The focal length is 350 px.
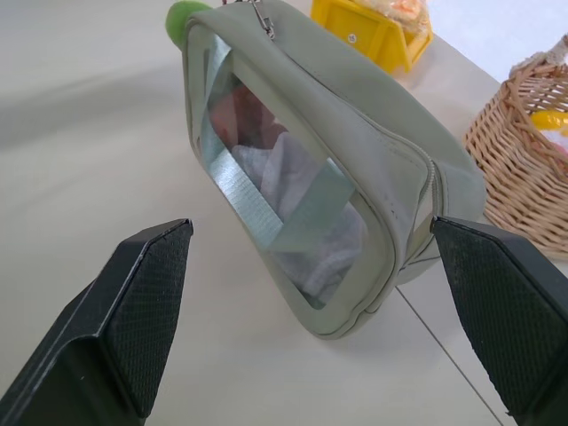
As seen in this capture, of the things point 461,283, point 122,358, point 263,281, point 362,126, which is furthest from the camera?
point 263,281

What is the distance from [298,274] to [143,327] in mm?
197

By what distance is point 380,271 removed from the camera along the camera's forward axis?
178 mm

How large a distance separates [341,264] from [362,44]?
0.357 m

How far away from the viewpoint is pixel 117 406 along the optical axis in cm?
6.3

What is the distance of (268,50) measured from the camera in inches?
8.28

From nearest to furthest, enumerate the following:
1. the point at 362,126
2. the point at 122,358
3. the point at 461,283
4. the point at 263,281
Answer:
1. the point at 122,358
2. the point at 461,283
3. the point at 362,126
4. the point at 263,281

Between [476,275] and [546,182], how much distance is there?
0.945ft

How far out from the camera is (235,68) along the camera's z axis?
22.6 cm

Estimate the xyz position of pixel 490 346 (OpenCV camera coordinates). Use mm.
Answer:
(44, 28, 73)

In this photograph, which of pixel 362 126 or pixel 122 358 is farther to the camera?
pixel 362 126

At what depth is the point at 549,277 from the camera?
6.3 centimetres

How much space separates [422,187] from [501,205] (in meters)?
0.217

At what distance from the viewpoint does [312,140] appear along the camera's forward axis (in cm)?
18.6

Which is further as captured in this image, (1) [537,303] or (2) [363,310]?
(2) [363,310]

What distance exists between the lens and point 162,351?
7.6cm

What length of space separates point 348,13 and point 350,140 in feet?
1.165

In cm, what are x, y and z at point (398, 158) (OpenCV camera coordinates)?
(6.1, -2.8, 18.1)

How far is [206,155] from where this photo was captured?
30.1 centimetres

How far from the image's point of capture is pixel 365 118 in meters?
0.200

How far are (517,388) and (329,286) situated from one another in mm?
178

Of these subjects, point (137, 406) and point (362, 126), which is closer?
point (137, 406)

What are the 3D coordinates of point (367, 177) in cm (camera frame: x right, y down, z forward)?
(4.2, -1.7, 16.7)
